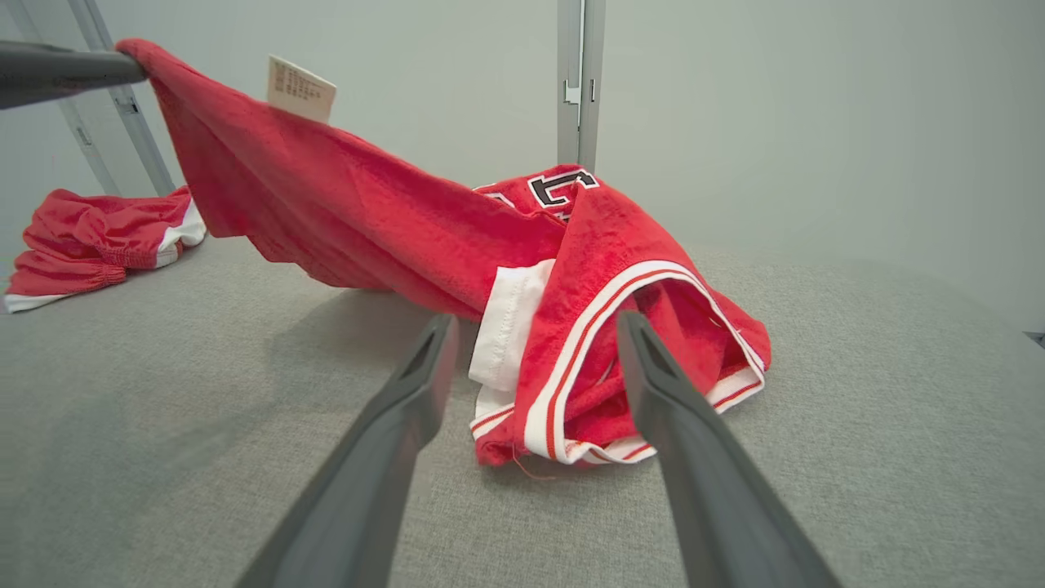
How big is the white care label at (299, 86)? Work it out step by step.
True size ≈ 1.9 cm
Opposite edges: (289, 112), (306, 70)
Apparent size = √((306 − 289)² + (112 − 70)²) = 45 px
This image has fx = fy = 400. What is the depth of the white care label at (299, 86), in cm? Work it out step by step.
Depth = focal length × true size / apparent size = 400 × 1.9 / 45 = 16.9 cm
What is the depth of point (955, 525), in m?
0.181
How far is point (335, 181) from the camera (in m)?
0.194
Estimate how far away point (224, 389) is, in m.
0.263
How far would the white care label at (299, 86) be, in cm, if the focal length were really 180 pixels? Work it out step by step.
Depth = focal length × true size / apparent size = 180 × 1.9 / 45 = 7.6 cm
